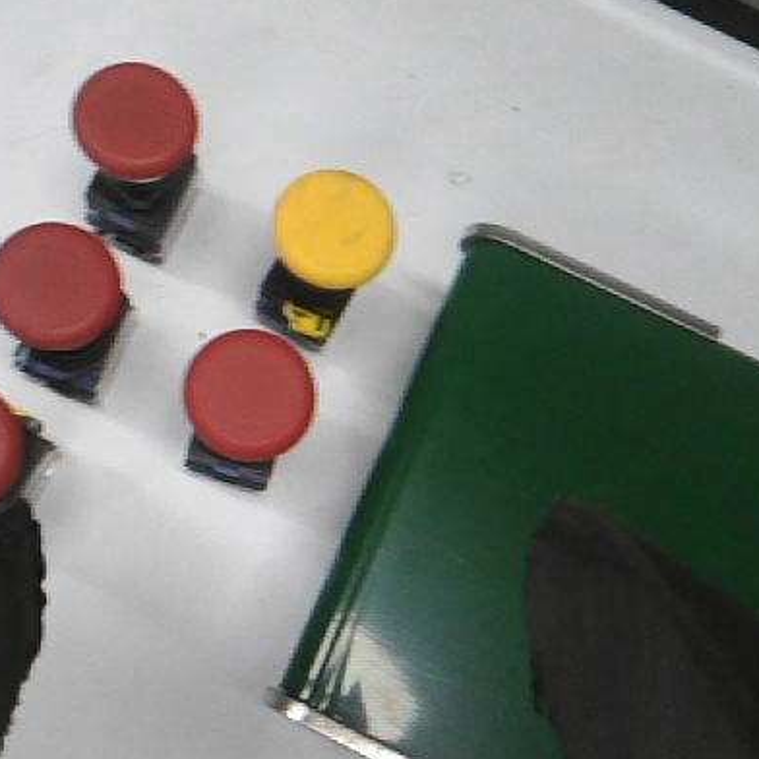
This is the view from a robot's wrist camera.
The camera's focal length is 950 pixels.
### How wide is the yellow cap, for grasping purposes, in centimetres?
Looks like 3.6 centimetres.

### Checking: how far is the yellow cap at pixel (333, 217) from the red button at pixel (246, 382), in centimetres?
I'd say 5.8 centimetres.

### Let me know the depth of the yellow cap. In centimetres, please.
Somewhere near 28.5 centimetres.

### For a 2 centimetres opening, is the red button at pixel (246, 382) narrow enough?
No.

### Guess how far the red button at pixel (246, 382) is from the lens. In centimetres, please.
The depth is 26.8 centimetres.

